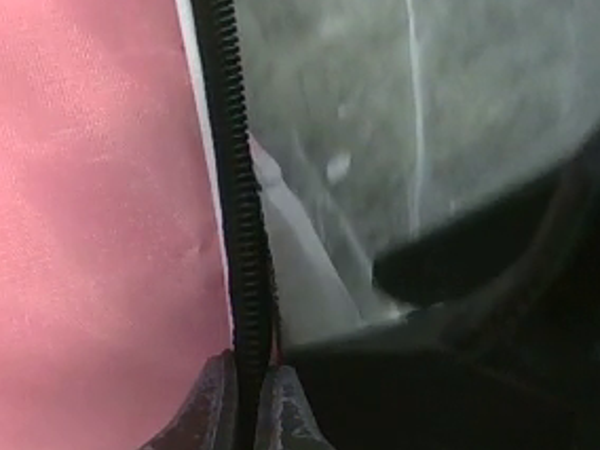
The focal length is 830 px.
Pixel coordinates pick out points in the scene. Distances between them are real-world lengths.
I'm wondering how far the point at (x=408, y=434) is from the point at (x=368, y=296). roughly 0.10 meters
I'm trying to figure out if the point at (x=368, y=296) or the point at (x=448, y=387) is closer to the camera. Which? the point at (x=448, y=387)
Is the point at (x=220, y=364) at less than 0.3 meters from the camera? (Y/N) Y
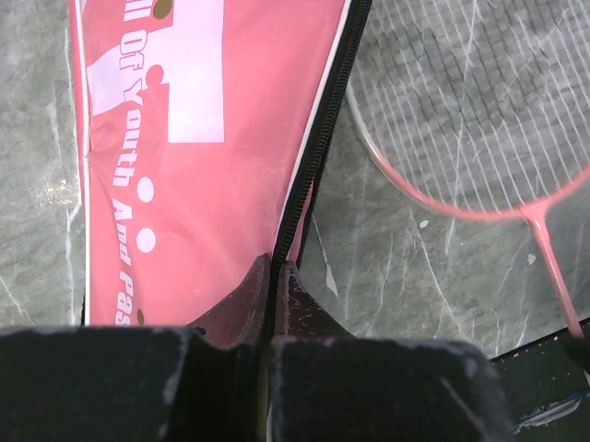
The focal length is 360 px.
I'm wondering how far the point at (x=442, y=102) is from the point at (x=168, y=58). roughly 0.21 meters
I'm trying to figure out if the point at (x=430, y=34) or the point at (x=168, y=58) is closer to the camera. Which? the point at (x=168, y=58)
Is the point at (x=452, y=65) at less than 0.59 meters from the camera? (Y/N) Y
